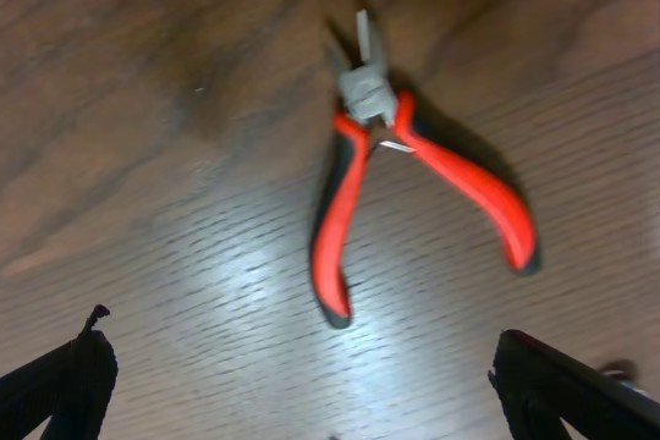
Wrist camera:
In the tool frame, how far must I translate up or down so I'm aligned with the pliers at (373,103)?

53 mm up

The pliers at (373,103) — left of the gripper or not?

no

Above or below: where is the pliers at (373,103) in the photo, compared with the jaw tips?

above

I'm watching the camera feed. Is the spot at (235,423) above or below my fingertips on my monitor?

below

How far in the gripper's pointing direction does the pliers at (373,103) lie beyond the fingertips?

51 mm

